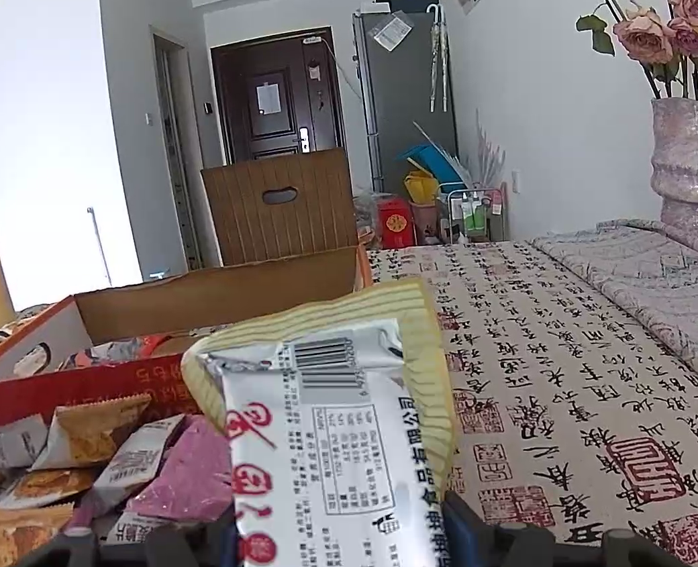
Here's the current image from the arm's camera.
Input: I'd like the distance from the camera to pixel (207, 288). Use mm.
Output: It's 505 mm away.
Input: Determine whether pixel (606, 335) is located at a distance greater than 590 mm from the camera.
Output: no
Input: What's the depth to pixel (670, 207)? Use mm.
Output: 624 mm from the camera.
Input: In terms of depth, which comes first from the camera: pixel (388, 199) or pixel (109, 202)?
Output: pixel (388, 199)
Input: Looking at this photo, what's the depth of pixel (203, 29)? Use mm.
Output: I'd estimate 4436 mm.
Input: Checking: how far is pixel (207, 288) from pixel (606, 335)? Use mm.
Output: That's roughly 390 mm.
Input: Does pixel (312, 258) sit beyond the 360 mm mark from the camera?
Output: yes
